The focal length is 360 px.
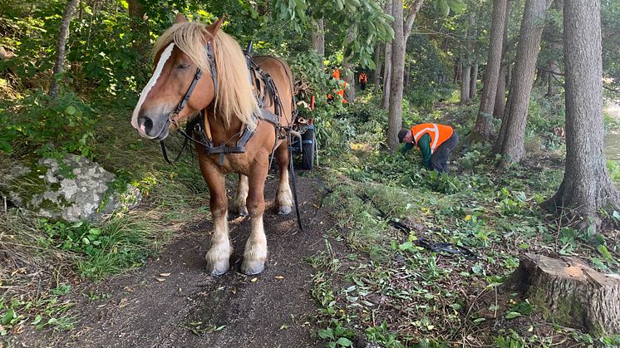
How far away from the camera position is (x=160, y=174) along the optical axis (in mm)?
4852

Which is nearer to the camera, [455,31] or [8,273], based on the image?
[8,273]

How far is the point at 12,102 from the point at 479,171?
7264 millimetres

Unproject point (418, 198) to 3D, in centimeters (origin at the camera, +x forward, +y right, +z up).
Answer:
(515, 154, -34)

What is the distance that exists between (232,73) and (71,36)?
11.6 ft

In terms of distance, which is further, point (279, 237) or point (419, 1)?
point (419, 1)

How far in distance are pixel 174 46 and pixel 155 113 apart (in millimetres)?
478

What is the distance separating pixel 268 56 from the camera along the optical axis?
4527mm

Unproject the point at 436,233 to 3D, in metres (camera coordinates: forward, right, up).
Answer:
(3.99, 1.40, -0.66)

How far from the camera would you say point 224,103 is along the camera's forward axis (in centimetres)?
270

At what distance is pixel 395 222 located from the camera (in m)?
4.14

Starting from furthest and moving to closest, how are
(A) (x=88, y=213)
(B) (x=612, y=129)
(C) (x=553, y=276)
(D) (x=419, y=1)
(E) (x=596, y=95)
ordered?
(B) (x=612, y=129) → (D) (x=419, y=1) → (E) (x=596, y=95) → (A) (x=88, y=213) → (C) (x=553, y=276)

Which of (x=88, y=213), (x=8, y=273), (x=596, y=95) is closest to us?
(x=8, y=273)

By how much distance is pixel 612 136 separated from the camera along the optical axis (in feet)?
41.0

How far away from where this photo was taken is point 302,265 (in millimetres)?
3322

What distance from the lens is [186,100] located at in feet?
7.98

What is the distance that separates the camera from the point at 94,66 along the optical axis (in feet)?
14.7

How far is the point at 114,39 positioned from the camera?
4844 millimetres

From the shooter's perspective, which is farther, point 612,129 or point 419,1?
point 612,129

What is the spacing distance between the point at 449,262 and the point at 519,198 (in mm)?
2542

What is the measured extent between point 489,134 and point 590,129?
15.2 ft

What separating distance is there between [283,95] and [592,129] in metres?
3.78

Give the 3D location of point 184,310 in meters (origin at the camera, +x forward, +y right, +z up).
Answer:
(2.75, -0.96, -1.04)
